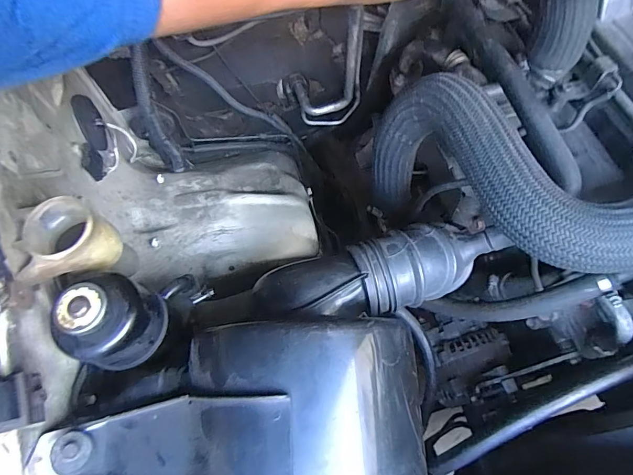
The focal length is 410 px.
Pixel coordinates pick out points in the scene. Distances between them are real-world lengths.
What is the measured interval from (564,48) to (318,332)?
398 millimetres

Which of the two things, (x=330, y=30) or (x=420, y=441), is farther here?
(x=330, y=30)

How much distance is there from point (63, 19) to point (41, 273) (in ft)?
0.749

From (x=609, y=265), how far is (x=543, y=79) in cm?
24.2

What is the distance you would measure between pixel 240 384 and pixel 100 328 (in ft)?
0.391

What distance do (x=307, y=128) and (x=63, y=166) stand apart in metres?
0.481

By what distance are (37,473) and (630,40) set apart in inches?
26.92

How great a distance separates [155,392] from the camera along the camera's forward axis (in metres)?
0.334

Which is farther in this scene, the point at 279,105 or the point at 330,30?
the point at 279,105

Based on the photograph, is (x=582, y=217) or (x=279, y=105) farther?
(x=279, y=105)

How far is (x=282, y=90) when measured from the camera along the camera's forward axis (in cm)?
70.3

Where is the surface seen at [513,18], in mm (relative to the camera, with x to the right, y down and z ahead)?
(249, -276, 512)

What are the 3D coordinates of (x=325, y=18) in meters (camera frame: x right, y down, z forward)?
(0.012, -0.306, 0.574)

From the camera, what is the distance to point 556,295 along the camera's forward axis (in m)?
0.413

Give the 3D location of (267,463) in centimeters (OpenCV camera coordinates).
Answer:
(-3.3, 15.1, 27.3)

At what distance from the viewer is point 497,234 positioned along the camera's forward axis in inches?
15.59

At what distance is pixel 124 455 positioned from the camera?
12.08 inches

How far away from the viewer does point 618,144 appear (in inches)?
17.74

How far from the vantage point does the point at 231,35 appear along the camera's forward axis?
559mm

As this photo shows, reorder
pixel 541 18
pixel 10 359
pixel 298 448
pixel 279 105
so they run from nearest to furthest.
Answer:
pixel 298 448, pixel 10 359, pixel 541 18, pixel 279 105

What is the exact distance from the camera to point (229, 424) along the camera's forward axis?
0.292 meters

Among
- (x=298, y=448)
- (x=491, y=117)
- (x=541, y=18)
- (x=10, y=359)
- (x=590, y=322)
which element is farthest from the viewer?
(x=590, y=322)

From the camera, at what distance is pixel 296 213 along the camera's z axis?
665 mm
